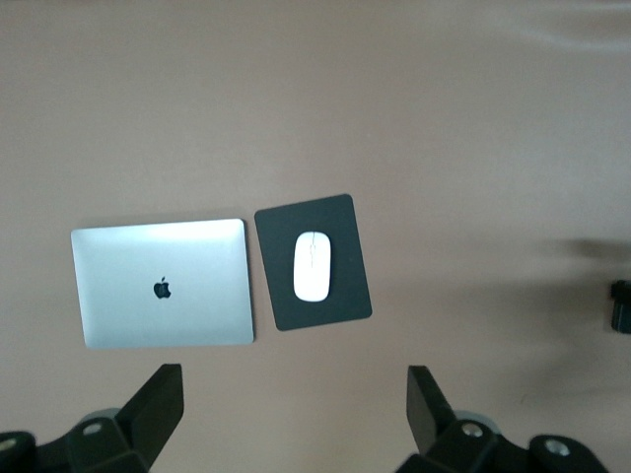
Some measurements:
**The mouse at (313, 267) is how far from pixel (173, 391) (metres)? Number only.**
0.473

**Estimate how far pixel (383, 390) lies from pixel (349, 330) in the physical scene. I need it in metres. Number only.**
0.119

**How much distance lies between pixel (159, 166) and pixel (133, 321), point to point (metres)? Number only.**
0.271

